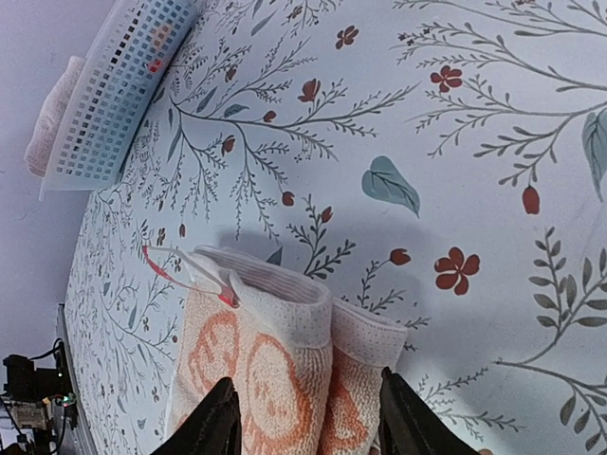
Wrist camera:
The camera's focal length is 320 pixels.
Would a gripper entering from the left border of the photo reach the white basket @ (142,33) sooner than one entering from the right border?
Yes
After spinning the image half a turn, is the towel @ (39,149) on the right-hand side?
Yes
